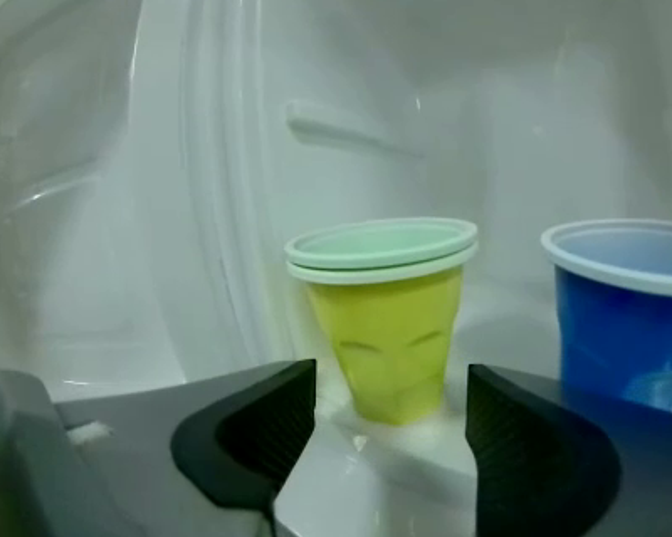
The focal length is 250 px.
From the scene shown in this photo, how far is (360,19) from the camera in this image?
140 millimetres

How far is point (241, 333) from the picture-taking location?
0.123m

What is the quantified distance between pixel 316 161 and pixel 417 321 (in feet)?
0.334

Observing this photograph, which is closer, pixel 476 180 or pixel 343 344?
pixel 343 344

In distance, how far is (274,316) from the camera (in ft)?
0.410

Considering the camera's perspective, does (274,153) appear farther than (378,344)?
Yes

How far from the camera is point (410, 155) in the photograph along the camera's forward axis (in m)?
0.192

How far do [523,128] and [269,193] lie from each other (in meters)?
0.185

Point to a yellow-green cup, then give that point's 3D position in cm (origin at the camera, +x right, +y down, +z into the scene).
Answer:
(388, 324), at (1.7, 1.9, 8.1)

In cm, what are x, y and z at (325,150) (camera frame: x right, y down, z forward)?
(-0.8, -6.8, 13.8)

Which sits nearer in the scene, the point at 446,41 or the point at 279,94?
the point at 279,94

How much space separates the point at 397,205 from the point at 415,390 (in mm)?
134

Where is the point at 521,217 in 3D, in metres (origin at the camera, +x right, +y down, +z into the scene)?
(0.140, -0.037, 0.157)

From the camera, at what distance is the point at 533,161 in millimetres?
141

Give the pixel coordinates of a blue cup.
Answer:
(654, 318)

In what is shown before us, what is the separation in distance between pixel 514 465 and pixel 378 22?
27.7 centimetres

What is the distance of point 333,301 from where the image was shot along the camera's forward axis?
85 millimetres

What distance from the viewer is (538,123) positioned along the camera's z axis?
0.130 meters

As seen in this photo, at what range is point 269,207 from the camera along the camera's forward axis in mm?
119

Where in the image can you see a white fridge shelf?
[393, 509]
